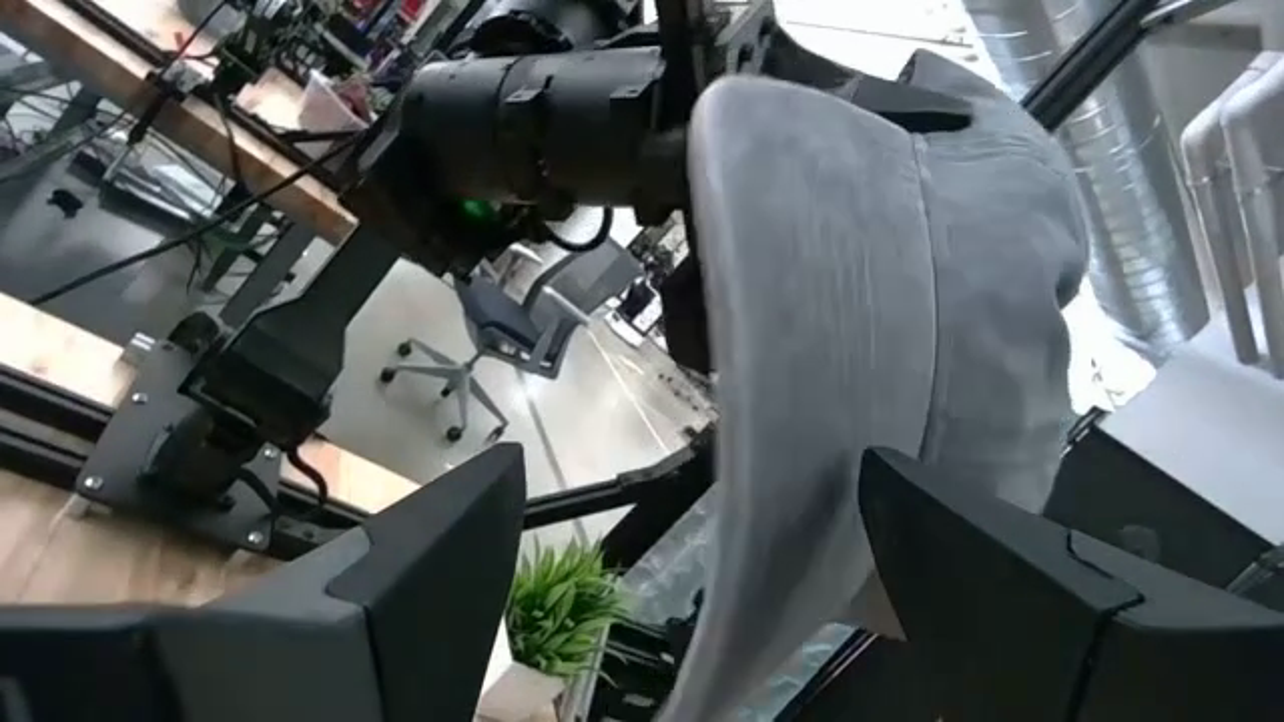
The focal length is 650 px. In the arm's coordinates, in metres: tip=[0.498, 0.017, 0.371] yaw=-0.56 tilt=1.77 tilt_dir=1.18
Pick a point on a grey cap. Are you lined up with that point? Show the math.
Grey cap: pixel (843, 283)
Going straight down, the gripper lands at: (706, 479)
Gap right in the image: about -0.001 m
Gap up in the image: about 0.006 m
Image right, in the arm's axes = (cos(yaw), sin(yaw)) = (cos(-0.56), sin(-0.56)) = (0.847, -0.531)
Image up, in the arm's axes = (-sin(yaw), cos(yaw)) = (0.531, 0.847)
Move = gap right * image right + gap up * image up = -0.001 * (0.847, -0.531) + 0.006 * (0.531, 0.847) = (0.002, 0.006) m
Target = tip + move = (0.498, 0.017) + (0.002, 0.006) = (0.500, 0.023) m
Distance to move = sqrt(0.002^2 + 0.006^2) = 0.006 m
Lined up (within 0.02 m)? 0.006 < 0.02, so yes
